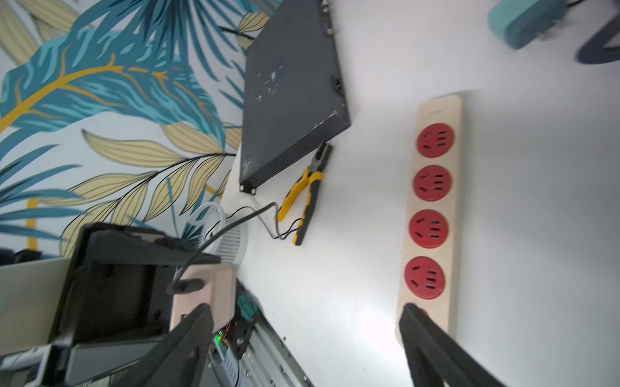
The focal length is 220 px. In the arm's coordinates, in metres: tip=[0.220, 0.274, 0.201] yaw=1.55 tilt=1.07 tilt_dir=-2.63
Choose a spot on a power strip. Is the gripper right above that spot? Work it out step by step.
Power strip: pixel (427, 268)
Spot straight below the gripper: (423, 301)
Offset right in the image ≈ 0.008 m
Offset up in the image ≈ 0.027 m
Image right, in the arm's axes = (cos(yaw), sin(yaw)) = (cos(1.55), sin(1.55)) = (0.021, 1.000)
Image up, in the arm's axes = (-sin(yaw), cos(yaw)) = (-1.000, 0.021)
Move = offset right × image right + offset up × image up = 0.008 × (0.021, 1.000) + 0.027 × (-1.000, 0.021) = (-0.027, 0.009) m
New position = tip + move = (0.220, 0.274) + (-0.027, 0.009) = (0.193, 0.283) m
Distance to move = √((-0.027)² + 0.009²) = 0.028 m
Lined up (within 0.02 m)? 0.028 ≥ 0.02, so no
